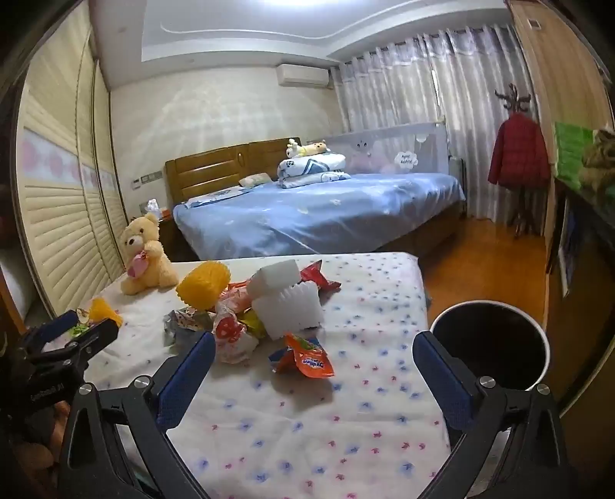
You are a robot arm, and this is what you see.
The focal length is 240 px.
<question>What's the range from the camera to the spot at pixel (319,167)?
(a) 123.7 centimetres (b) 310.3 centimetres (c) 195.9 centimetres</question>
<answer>c</answer>
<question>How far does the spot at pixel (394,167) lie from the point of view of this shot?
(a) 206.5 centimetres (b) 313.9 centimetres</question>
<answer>a</answer>
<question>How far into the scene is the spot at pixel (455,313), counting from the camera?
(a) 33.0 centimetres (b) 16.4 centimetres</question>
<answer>a</answer>
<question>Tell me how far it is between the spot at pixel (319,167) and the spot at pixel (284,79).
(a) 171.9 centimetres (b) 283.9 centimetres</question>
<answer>a</answer>
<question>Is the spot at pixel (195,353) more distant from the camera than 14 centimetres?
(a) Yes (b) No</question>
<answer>b</answer>
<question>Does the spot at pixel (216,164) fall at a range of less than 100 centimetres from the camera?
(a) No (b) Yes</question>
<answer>a</answer>
